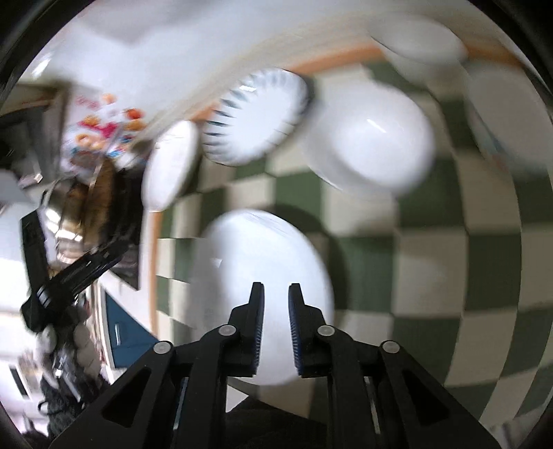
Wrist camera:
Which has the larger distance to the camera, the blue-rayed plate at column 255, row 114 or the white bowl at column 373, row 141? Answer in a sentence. The blue-rayed plate is further away.
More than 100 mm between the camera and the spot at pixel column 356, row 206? yes
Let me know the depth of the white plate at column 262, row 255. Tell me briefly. Maybe 231 mm.
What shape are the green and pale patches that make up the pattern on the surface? Squares
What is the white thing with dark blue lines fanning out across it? It looks like a plate with a blue rayed pattern.
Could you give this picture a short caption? White dishes on a checked surface
